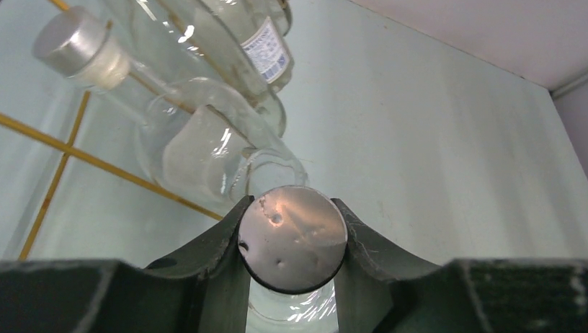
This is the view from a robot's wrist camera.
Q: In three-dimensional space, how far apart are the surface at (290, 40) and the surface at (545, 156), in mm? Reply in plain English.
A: The surface at (290, 40) and the surface at (545, 156) sit about 624mm from each other.
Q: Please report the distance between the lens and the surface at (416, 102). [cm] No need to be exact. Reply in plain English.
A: The camera sees the surface at (416, 102) at a depth of 57cm.
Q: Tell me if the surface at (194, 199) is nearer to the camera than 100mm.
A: No
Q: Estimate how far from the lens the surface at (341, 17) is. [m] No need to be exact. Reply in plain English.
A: The depth of the surface at (341, 17) is 0.59m.
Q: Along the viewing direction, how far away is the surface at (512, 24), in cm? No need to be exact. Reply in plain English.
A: From the viewpoint of this photo, the surface at (512, 24) is 69cm away.
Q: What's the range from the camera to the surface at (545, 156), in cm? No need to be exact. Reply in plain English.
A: The estimated depth of the surface at (545, 156) from the camera is 68cm.
